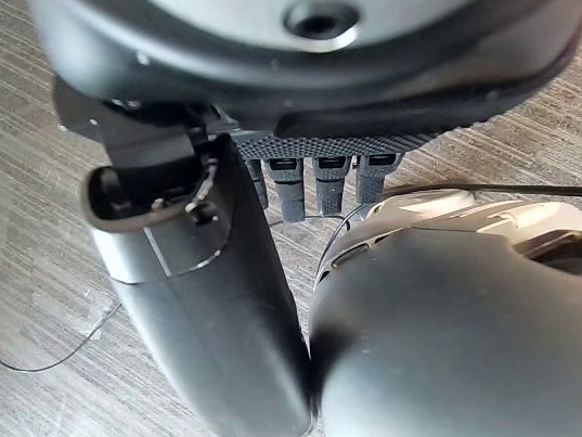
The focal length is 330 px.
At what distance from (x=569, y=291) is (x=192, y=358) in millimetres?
103

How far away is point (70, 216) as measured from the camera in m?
0.728

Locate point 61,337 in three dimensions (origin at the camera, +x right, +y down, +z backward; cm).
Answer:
(-57.6, 30.0, -79.5)

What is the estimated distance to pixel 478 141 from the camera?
0.523 meters

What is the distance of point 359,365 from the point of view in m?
0.098

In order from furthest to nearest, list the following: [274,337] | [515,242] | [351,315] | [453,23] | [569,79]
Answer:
[569,79]
[515,242]
[351,315]
[274,337]
[453,23]

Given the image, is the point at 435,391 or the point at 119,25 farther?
the point at 435,391

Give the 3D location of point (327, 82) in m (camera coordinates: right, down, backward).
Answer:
(0.005, -0.017, -0.044)

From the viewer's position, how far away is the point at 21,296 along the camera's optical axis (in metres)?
0.809

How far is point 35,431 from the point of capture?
34.78 inches

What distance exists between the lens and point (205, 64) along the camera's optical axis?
41mm

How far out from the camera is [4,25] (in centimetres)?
69.9

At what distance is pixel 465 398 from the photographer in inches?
2.89

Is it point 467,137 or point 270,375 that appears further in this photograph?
point 467,137

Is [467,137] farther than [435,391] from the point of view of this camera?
Yes

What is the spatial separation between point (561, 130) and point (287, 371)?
0.608m

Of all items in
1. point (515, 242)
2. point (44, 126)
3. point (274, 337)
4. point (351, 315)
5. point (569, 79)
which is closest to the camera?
point (274, 337)

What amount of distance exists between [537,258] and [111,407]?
97.9 centimetres

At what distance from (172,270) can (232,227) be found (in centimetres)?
1.3

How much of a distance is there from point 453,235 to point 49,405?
113.1 centimetres

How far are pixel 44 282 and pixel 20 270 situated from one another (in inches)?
3.10

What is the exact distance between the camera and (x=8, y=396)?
89.0 centimetres

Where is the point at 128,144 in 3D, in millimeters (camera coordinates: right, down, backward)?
(-26, -12, -53)
